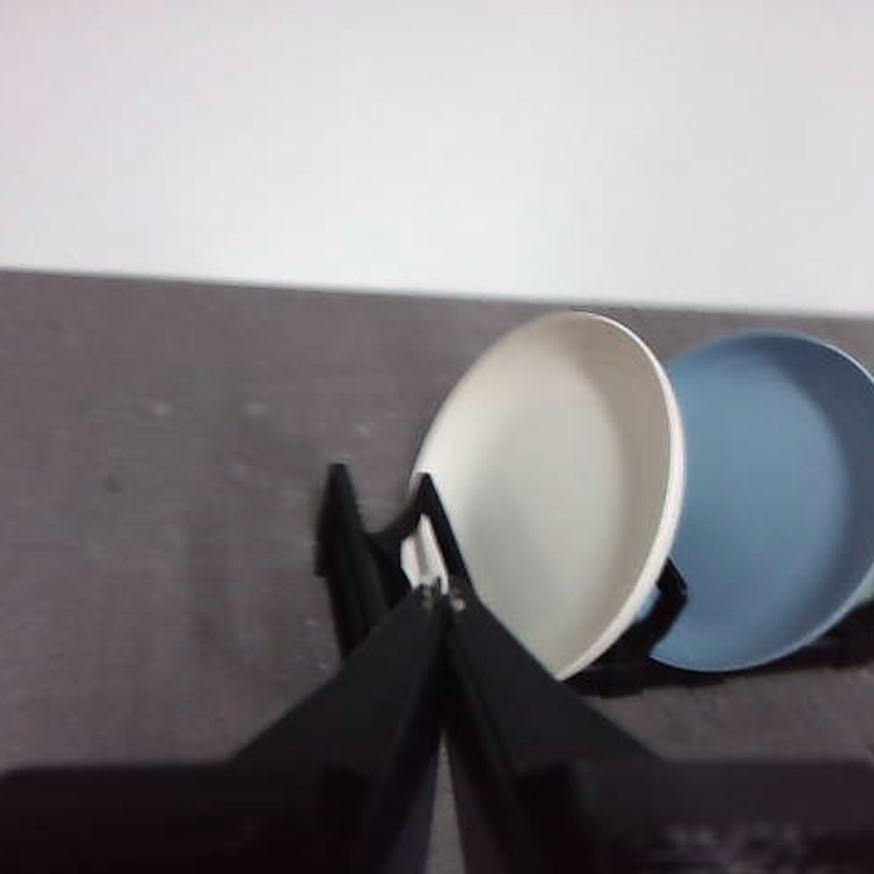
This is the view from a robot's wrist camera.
The light blue plate near [794, 505] sits 45.3 centimetres from the camera.
The lateral shift required before the jaws line up with the light blue plate near [794, 505] is 19.3 centimetres to the right.
